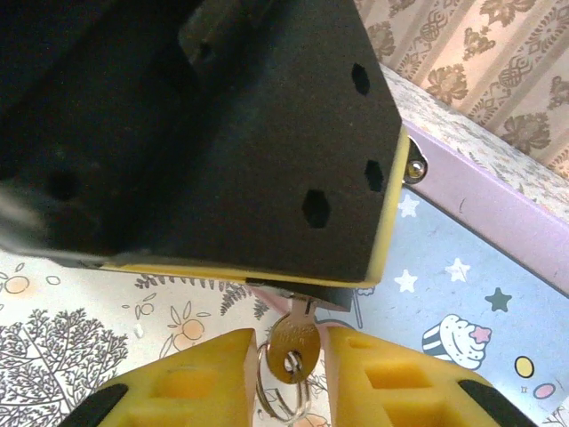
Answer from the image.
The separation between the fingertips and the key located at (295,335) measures 0.3 in.
